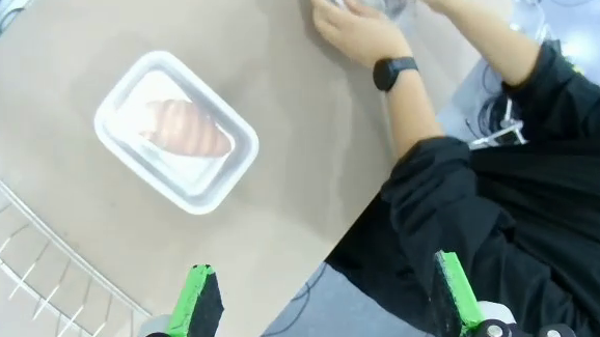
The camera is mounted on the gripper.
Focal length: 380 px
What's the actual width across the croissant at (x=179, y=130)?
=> 2.6 inches
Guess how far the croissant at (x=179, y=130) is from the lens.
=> 17.4 inches
